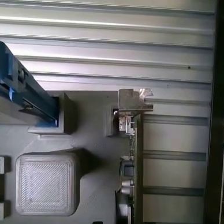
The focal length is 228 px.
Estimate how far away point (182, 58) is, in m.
0.254
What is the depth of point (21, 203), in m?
0.104
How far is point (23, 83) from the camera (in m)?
0.121
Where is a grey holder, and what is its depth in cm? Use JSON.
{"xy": [95, 133], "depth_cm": 24.5}
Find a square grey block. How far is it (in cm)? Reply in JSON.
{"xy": [46, 183], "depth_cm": 10.4}
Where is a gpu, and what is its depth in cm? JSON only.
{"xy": [135, 167], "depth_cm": 16.8}
